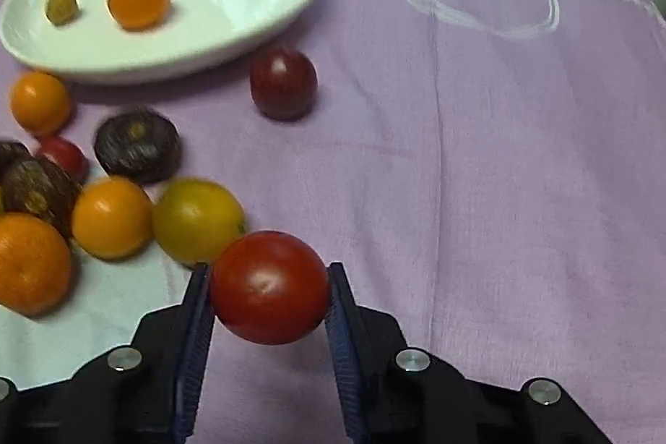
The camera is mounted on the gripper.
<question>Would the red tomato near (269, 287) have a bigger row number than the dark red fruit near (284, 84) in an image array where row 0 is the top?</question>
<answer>yes</answer>
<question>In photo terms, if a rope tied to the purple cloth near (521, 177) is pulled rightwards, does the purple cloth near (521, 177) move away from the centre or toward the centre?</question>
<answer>away from the centre</answer>
